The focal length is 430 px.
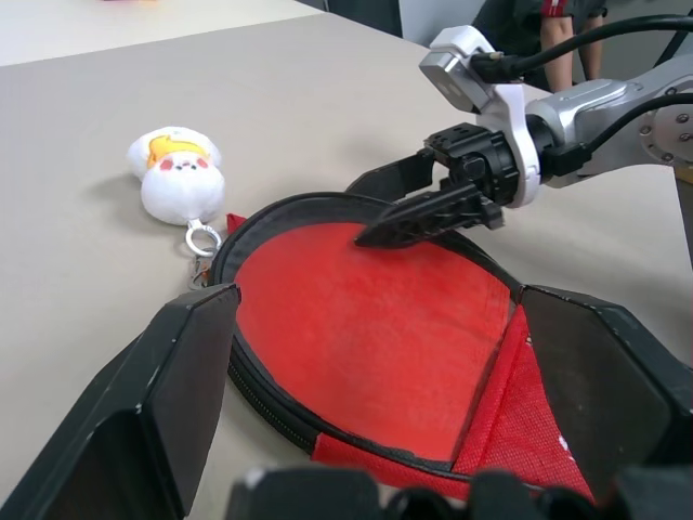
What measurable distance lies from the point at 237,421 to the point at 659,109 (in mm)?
269

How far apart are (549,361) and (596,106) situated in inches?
8.66

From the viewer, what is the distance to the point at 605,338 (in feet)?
0.234

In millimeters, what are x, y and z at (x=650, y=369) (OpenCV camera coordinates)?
(45, 16, 63)

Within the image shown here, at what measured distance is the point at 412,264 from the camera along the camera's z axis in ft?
0.866

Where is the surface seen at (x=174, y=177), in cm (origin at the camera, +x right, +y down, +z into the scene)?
(-10.0, -4.8, 24.7)

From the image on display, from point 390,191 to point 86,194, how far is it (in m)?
0.200

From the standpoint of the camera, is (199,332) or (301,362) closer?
(199,332)

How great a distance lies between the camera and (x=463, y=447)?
18.4 cm

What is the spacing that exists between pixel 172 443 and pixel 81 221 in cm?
23.5

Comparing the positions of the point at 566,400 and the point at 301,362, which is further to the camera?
the point at 301,362

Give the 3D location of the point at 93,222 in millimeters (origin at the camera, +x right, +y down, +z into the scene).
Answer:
(-151, -23, 254)

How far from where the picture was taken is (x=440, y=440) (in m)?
0.187

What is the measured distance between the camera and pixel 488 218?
25.5cm

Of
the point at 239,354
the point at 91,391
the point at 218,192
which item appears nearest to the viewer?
the point at 91,391

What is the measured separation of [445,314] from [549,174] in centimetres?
10.8

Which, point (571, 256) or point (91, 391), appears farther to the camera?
point (571, 256)

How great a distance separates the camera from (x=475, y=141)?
25.3 centimetres

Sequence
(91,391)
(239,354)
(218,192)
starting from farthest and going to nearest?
(218,192) > (239,354) > (91,391)

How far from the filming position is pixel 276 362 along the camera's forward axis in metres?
0.198

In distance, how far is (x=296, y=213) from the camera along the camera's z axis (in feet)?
0.873

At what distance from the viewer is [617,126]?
0.243 metres

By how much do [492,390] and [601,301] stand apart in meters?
0.138
